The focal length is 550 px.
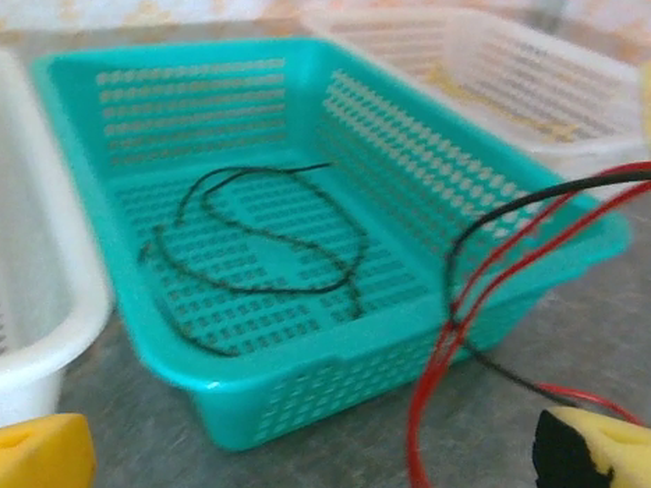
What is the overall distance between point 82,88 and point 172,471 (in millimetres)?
300

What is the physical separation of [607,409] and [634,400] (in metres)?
0.022

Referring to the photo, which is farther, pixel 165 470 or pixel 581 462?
pixel 165 470

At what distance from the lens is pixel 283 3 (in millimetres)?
574

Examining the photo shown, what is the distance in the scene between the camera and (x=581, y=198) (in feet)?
1.035

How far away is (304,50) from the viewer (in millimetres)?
504

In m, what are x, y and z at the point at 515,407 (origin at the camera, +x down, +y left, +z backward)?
(0.095, -0.110, -0.322)

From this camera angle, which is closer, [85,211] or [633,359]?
[85,211]

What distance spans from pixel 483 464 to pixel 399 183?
21.8 centimetres

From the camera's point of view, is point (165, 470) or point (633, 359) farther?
point (633, 359)

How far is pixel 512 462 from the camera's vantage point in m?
0.293

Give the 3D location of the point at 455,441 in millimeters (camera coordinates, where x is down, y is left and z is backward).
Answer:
(106, -70, -299)

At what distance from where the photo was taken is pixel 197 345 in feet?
1.061

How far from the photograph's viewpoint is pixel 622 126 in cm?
54.8

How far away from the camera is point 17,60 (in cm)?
38.6

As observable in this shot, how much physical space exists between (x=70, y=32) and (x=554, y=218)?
1.398 ft

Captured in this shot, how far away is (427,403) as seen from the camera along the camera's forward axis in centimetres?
31.6
